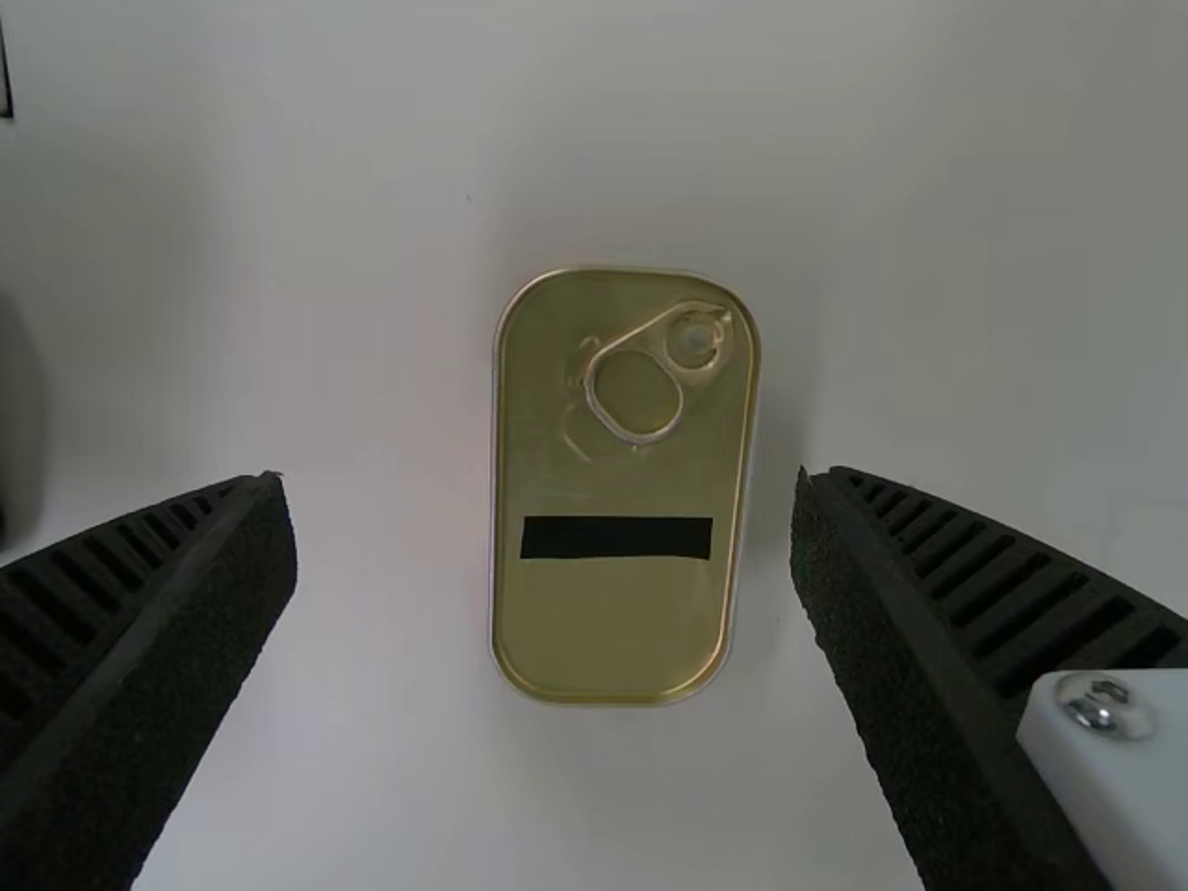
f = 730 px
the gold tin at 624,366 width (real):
55 mm
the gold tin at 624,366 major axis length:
98 mm
